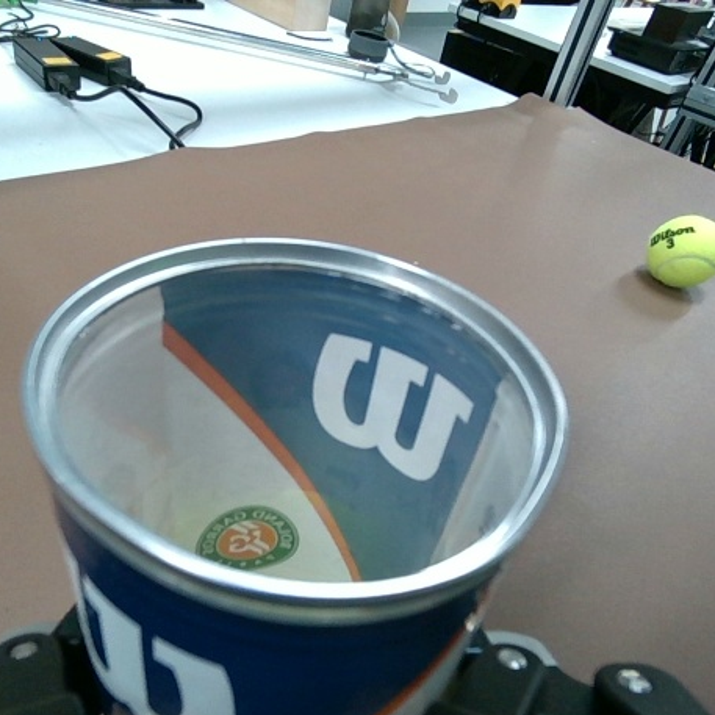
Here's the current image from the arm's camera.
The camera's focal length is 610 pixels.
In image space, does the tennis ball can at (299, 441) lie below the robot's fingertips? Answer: no
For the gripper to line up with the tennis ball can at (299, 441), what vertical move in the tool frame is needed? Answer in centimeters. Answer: 4.7 cm up
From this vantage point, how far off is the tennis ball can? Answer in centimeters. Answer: 16.1 cm
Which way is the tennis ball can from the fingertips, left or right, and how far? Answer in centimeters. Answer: 0.5 cm right
